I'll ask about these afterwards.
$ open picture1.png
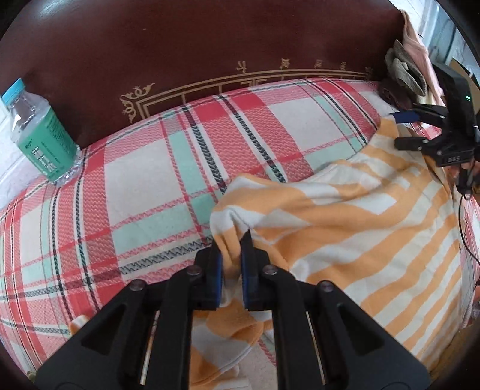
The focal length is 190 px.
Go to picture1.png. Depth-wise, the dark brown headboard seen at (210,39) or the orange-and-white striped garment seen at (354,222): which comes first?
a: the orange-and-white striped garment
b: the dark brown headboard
a
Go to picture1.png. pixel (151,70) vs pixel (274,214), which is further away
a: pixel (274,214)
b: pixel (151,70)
b
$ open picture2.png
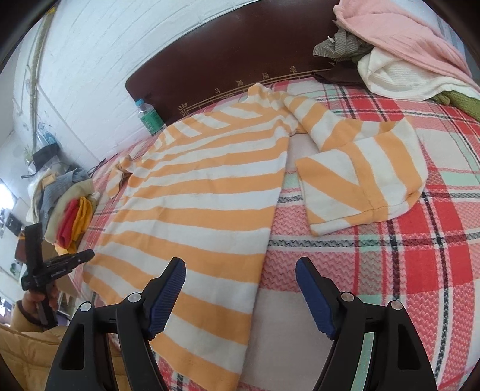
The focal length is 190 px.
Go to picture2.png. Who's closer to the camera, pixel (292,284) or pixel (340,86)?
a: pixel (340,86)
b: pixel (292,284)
b
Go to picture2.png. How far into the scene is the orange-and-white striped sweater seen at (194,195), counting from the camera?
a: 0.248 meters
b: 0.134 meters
a
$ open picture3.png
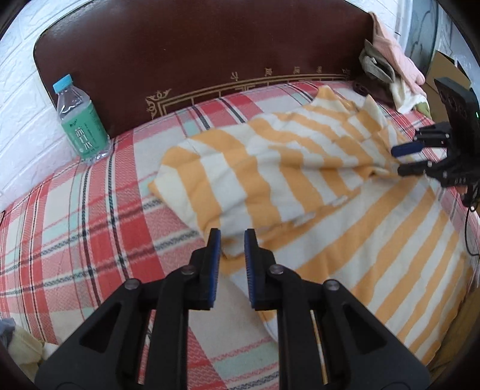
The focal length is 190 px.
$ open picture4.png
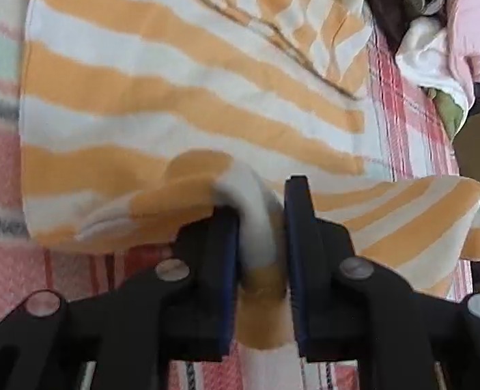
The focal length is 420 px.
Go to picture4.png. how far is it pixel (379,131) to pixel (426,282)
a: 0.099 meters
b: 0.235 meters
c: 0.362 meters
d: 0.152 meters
c
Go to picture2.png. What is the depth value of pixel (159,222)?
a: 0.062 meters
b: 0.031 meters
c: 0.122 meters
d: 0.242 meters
d
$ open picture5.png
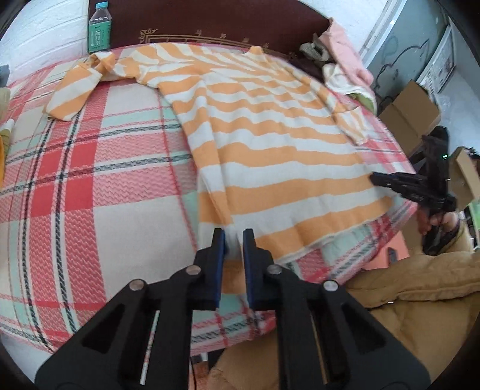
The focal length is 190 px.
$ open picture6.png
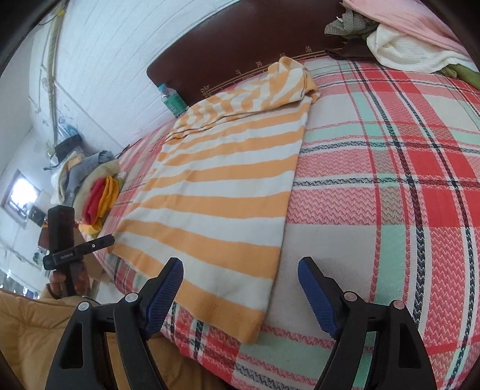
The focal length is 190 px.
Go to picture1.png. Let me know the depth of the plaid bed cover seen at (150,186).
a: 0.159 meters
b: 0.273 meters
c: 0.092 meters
a
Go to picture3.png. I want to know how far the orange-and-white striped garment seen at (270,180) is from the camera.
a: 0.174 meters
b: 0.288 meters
a
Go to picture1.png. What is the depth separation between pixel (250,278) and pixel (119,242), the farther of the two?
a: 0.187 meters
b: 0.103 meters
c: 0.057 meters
c
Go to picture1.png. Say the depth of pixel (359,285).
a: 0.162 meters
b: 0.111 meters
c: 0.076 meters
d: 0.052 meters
b
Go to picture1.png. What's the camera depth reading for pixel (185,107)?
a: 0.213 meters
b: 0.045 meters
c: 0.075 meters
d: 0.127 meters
a
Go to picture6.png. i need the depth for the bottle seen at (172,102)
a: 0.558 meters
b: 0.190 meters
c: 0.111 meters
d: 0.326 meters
a
